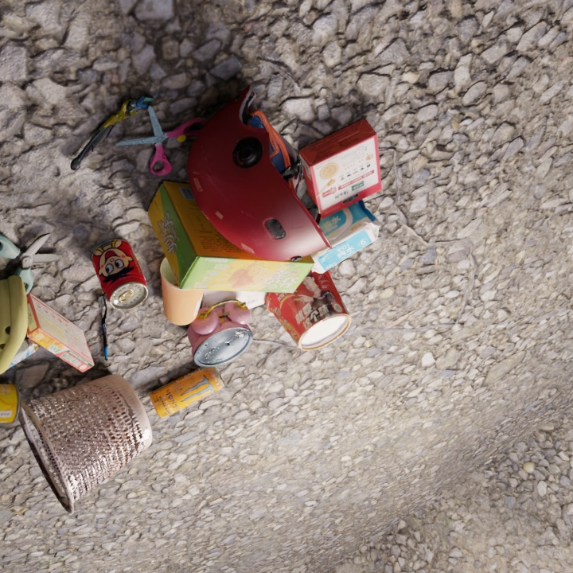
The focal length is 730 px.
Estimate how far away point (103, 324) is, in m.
1.252
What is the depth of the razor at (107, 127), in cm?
94.2
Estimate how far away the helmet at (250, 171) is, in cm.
96.9
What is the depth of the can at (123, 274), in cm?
110.4
